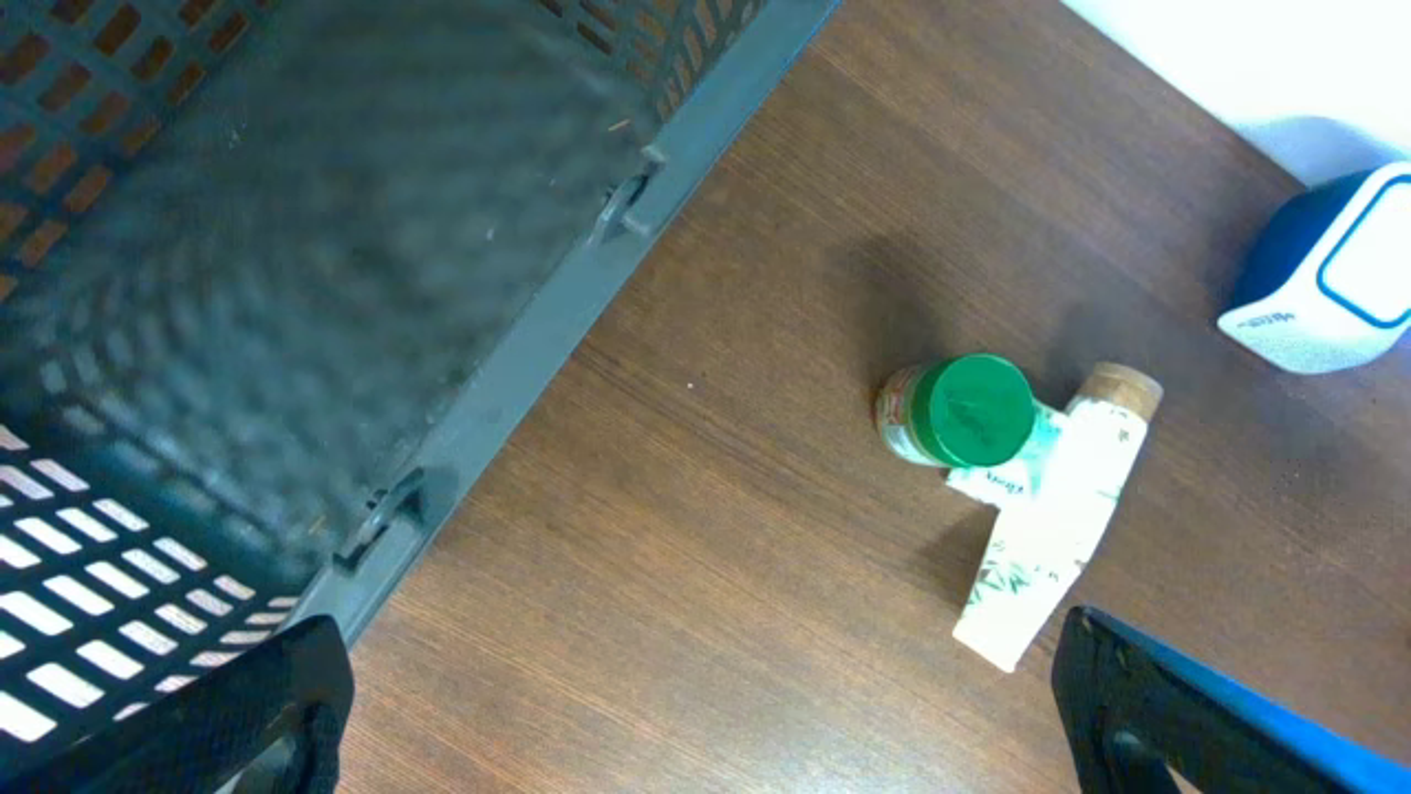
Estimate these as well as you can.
Operator: How long is the jar at pixel column 957, row 409 in actual size, in meters? Reply in plain English.
Robot: The overall length of the jar at pixel column 957, row 409 works out to 0.095m.
Operator: Can I get the width of the jar at pixel column 957, row 409, in meters? Reply in plain English.
Robot: Width-wise, the jar at pixel column 957, row 409 comes in at 0.061m.
